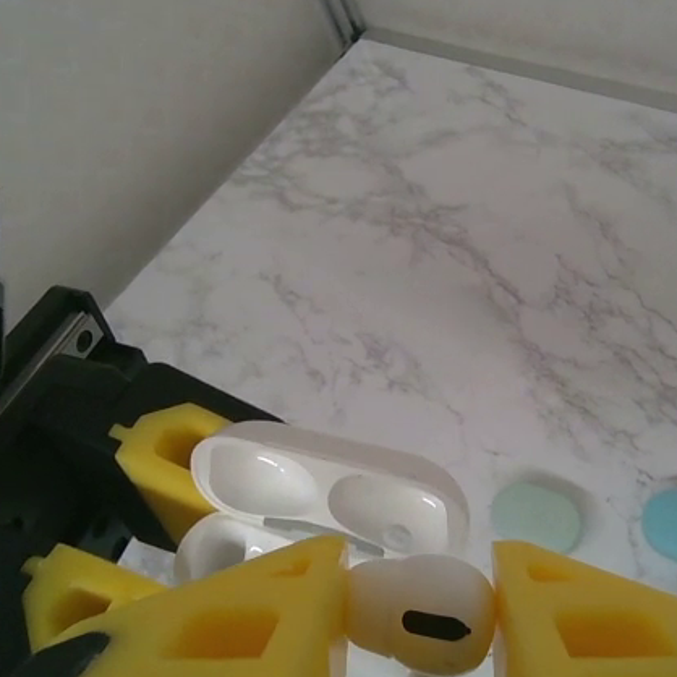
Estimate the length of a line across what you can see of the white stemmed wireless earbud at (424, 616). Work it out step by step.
True span ≈ 1.8 cm
Edge pixels: (376, 560), (470, 670)
Span in pixels = √((470 − 376)² + (670 − 560)²) = 145 px
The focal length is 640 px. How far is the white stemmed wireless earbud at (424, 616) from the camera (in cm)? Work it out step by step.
Distance from the camera = focal length × true span ÷ span in pixels = 640 × 1.8 ÷ 145 = 7.9 cm
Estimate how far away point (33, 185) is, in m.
0.64
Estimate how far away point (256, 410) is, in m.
0.16
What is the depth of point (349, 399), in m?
0.53
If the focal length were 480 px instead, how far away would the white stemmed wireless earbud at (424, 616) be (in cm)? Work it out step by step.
Distance from the camera = focal length × true span ÷ span in pixels = 480 × 1.8 ÷ 145 = 6.0 cm
